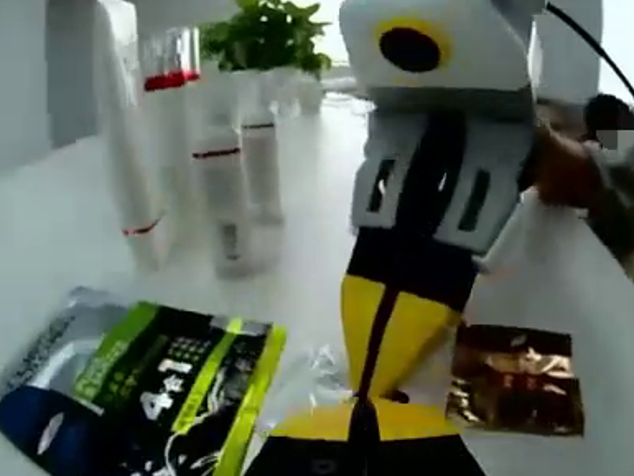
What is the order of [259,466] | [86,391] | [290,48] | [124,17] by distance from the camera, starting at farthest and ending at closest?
[290,48]
[124,17]
[86,391]
[259,466]

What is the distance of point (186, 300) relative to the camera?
0.200 m

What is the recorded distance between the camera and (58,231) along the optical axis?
304mm

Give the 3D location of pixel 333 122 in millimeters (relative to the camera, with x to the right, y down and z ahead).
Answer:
(33, -253, 743)

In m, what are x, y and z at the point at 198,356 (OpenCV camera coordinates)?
(-0.059, 0.057, 0.158)

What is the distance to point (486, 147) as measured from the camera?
0.421ft

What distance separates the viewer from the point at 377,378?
0.128 meters

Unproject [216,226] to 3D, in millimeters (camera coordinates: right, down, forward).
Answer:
(-59, -7, 201)

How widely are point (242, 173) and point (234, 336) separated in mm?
89

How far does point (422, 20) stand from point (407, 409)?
121mm

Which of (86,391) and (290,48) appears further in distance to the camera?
(290,48)

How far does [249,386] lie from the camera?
143 millimetres

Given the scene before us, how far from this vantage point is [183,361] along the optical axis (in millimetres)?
155

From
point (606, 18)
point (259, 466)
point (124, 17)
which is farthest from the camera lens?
point (606, 18)

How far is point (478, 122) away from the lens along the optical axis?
0.435 ft

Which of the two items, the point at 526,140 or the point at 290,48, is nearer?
the point at 526,140

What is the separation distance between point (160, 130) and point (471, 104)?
8.64 inches

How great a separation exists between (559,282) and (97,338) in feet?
0.950

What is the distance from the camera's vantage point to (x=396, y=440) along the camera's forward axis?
0.076m

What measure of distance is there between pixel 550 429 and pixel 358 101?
1.165 m

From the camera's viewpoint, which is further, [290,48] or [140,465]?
[290,48]

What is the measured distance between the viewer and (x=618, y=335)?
0.140 meters

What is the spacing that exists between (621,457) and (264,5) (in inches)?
41.07
